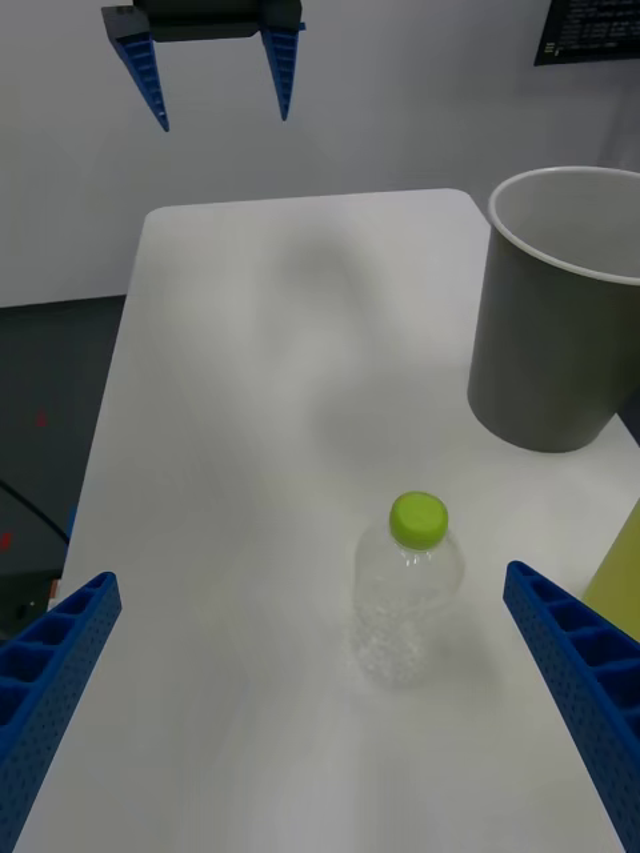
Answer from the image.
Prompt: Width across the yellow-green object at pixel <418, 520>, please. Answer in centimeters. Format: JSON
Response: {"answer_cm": 3.0}

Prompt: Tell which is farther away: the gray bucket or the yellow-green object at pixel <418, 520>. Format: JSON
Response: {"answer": "gray bucket"}

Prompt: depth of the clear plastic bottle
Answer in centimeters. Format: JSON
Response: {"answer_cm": 29.0}

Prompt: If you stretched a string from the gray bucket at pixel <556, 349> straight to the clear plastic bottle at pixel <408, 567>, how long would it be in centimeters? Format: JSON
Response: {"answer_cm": 27.1}

